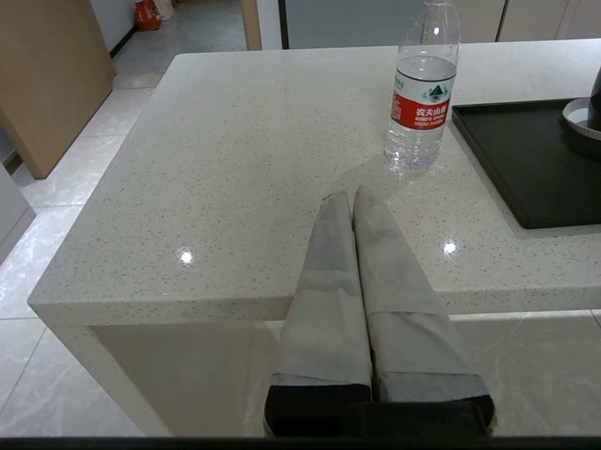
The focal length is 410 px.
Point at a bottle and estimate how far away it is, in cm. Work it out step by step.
Pixel: (429, 48)
Edge pixels: (395, 77), (452, 85)
Span in pixels = sqrt((452 - 395)^2 + (85 - 77)^2) = 58 px
Real span: about 5.9 cm
Depth = focal length * real span / span in pixels = 410 * 5.9 / 58 = 41.7 cm
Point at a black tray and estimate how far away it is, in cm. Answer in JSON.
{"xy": [563, 189], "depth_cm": 44.9}
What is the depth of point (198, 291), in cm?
37.4
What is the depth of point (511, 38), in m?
1.867
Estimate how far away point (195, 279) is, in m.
0.384
